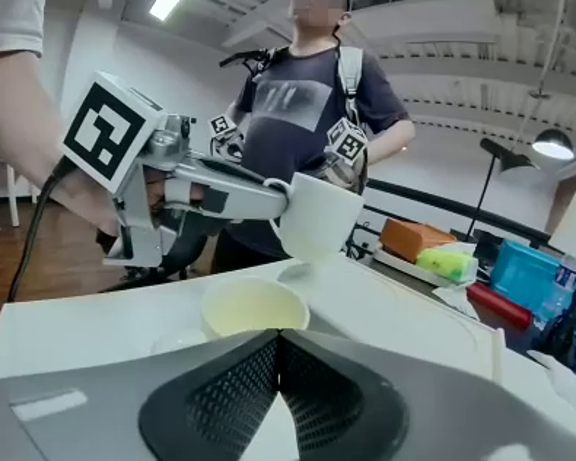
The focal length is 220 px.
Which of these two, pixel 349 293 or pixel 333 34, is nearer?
pixel 349 293

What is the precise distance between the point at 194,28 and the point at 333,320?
4.107 meters

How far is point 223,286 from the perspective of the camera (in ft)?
0.613

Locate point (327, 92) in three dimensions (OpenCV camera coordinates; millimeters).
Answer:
(110, -377, 540)

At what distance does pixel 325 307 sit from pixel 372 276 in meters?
0.110

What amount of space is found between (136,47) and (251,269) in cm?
372.3

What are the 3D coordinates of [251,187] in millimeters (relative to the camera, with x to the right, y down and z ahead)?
(-31, -36, 181)

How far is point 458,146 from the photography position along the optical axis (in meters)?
3.930

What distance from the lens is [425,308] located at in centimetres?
23.4

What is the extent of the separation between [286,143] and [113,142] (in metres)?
0.508

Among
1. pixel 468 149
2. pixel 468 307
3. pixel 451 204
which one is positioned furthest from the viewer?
pixel 468 149

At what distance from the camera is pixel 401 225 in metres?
0.595

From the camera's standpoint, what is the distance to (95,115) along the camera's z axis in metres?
0.107

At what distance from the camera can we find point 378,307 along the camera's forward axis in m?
0.227

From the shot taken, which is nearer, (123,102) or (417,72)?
(123,102)

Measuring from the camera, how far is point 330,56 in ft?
1.733

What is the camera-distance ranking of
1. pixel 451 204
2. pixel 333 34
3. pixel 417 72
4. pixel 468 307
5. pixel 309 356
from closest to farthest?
pixel 309 356, pixel 468 307, pixel 333 34, pixel 451 204, pixel 417 72

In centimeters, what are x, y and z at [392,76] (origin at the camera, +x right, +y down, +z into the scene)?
(168.7, -242.7, 288.5)

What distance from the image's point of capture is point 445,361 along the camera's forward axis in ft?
0.512

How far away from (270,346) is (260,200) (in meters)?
0.120

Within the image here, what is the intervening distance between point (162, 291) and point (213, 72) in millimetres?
3968

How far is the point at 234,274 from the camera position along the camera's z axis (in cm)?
36.9
